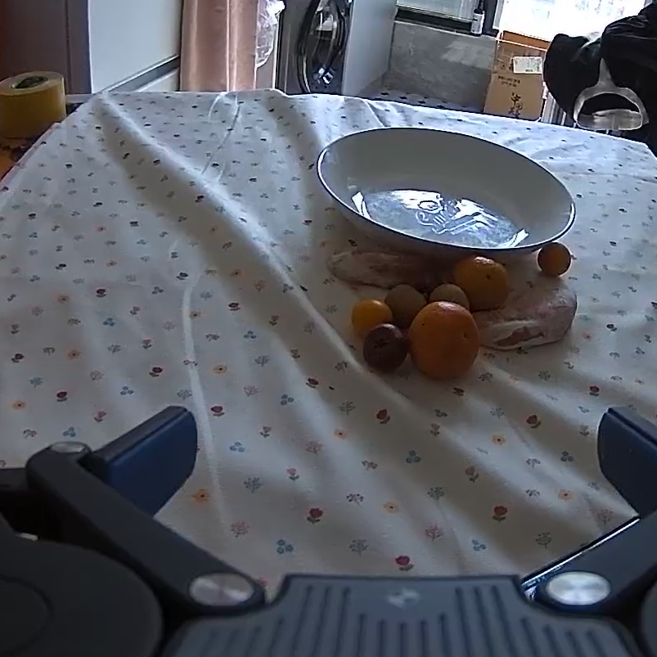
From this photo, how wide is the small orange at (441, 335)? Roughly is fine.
4 cm.
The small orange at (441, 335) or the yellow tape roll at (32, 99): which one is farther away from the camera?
The yellow tape roll.
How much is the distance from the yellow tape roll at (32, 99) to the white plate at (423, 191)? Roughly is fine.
41 cm.
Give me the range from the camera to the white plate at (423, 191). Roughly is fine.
52 cm.
